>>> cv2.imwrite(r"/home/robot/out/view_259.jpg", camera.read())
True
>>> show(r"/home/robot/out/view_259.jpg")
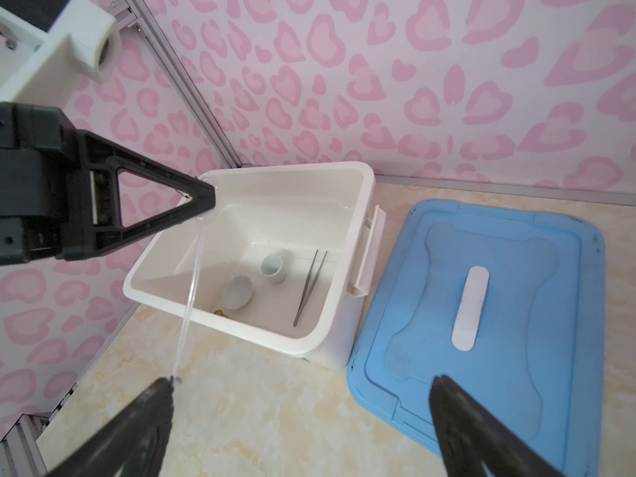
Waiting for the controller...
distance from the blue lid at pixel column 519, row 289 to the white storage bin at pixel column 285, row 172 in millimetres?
Approx. 345 mm.
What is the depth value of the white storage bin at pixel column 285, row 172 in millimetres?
Approx. 397 mm.
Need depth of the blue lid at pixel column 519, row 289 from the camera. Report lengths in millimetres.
Approx. 358 mm.
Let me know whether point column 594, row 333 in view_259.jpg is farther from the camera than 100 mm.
Yep.
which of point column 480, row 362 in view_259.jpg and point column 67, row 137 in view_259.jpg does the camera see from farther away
Point column 480, row 362 in view_259.jpg.
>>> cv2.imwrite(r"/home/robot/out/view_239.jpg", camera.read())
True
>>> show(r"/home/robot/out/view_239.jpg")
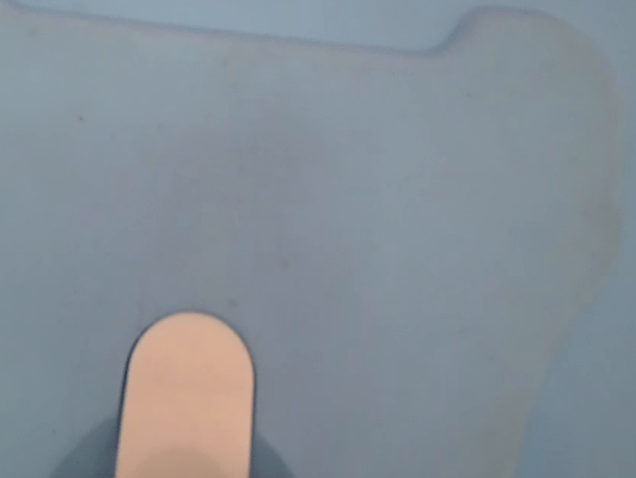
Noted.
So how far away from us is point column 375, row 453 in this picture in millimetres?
Approx. 100 mm.
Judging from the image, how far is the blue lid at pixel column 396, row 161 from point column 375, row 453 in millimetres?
Approx. 51 mm.
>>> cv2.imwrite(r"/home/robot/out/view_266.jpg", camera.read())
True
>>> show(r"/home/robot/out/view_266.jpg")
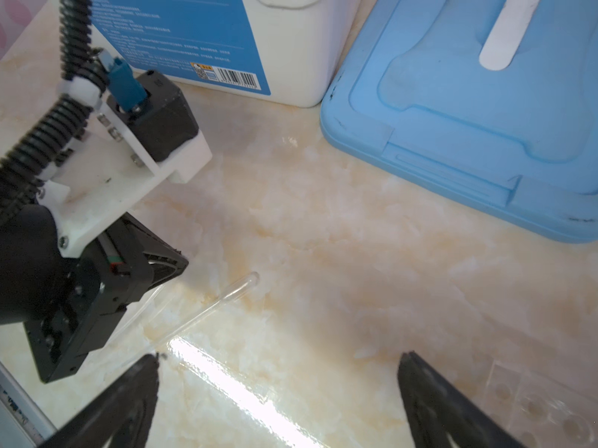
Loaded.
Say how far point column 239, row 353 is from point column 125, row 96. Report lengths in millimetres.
Approx. 186 mm.
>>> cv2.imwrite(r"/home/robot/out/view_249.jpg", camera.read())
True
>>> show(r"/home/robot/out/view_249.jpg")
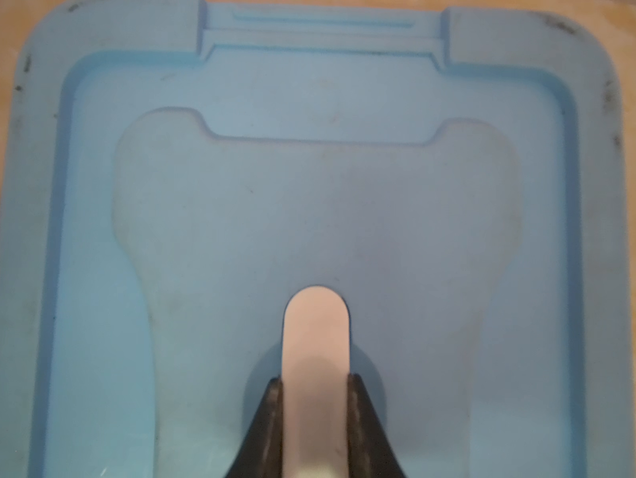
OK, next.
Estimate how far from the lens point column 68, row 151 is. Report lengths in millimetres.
Approx. 104 mm.
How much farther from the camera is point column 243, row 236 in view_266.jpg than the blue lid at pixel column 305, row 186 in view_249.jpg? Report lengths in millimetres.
126 mm.
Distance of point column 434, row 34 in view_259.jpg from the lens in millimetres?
Approx. 376 mm.
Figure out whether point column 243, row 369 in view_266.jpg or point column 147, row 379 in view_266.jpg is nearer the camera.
Point column 147, row 379 in view_266.jpg.
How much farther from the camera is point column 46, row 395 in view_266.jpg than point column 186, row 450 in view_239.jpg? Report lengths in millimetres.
121 mm.
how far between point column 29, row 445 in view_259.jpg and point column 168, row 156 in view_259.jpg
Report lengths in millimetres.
Approx. 617 mm.
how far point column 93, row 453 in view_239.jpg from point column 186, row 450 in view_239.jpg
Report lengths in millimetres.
Approx. 17 mm.
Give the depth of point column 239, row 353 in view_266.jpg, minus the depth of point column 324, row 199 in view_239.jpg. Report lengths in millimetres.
103 mm.
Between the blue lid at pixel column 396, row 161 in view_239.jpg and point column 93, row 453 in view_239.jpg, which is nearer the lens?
Point column 93, row 453 in view_239.jpg.
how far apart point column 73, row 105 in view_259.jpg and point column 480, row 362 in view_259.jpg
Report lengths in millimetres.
Approx. 792 mm.
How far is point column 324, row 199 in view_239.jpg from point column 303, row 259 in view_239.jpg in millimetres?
Approx. 11 mm.
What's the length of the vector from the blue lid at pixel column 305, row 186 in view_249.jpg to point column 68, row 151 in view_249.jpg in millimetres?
Approx. 95 mm.
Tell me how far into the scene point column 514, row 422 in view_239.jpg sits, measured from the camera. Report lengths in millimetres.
Approx. 110 mm.
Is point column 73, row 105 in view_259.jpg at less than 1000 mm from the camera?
Yep.
